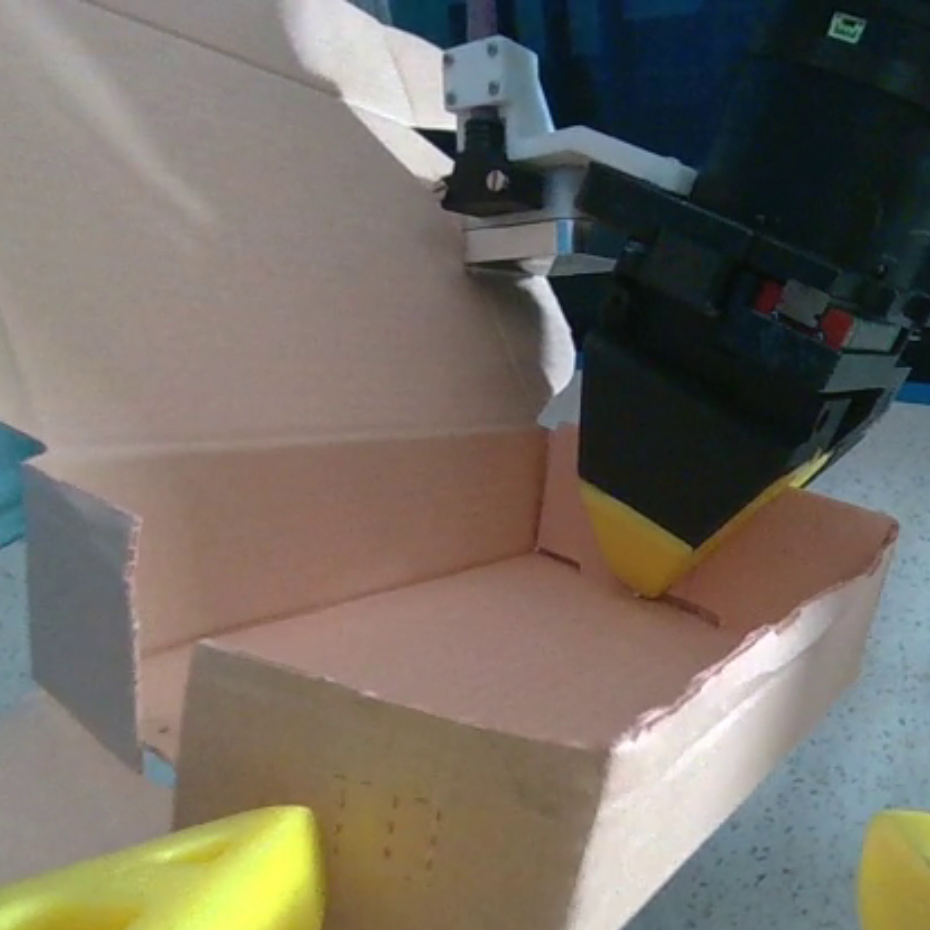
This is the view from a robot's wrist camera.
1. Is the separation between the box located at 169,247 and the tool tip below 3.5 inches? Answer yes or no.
no
